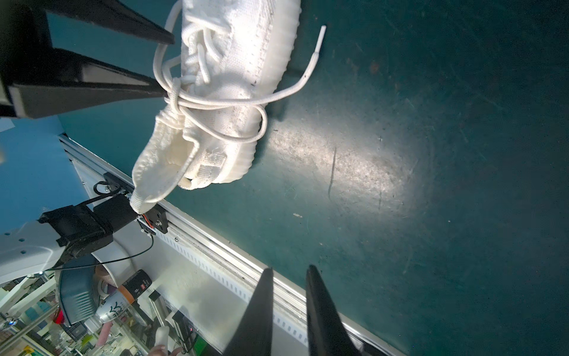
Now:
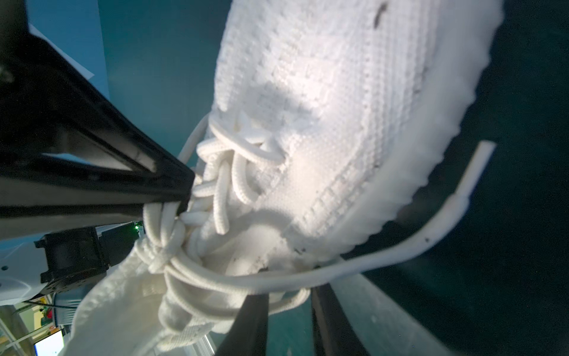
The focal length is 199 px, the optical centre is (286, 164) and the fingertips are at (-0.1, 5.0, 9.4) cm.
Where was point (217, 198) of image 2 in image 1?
[202, 64]
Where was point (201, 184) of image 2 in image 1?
[189, 56]
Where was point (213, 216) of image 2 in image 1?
[200, 72]
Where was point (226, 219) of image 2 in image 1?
[208, 73]
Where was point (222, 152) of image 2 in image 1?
[196, 33]
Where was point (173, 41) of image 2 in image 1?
out of view
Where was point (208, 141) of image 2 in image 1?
[186, 27]
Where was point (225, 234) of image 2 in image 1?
[209, 83]
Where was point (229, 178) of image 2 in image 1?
[204, 48]
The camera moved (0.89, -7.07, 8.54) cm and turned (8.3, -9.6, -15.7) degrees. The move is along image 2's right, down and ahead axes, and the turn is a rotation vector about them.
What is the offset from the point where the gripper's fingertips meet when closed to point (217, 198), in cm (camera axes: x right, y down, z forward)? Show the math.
Match in image 1: (202, 64)
Lens distortion: small, but non-square pixels can throw off triangulation
Estimated depth ≈ 7.8 cm
Right of the camera = (x - centre x) · depth / focal length = (217 - 286) · 7.8 / 199 = -2.7 cm
Down from the camera = (y - centre y) · depth / focal length = (198 - 164) · 7.8 / 199 = 1.3 cm
Offset = (right, down, depth) - fingertips = (-2.7, 1.3, 7.8) - (-0.1, 5.0, 9.4) = (-2.6, -3.7, -1.6) cm
Between the fingers? no
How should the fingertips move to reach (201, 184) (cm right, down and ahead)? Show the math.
Match in image 1: (189, 56)
Lens distortion: small, but non-square pixels can throw off triangulation
Estimated depth ≈ 8.3 cm
Right of the camera = (x - centre x) · depth / focal length = (201 - 286) · 8.3 / 199 = -3.5 cm
Down from the camera = (y - centre y) · depth / focal length = (184 - 164) · 8.3 / 199 = 0.8 cm
Offset = (right, down, depth) - fingertips = (-3.5, 0.8, 8.3) - (-0.1, 5.0, 9.4) = (-3.4, -4.2, -1.1) cm
Between the fingers? no
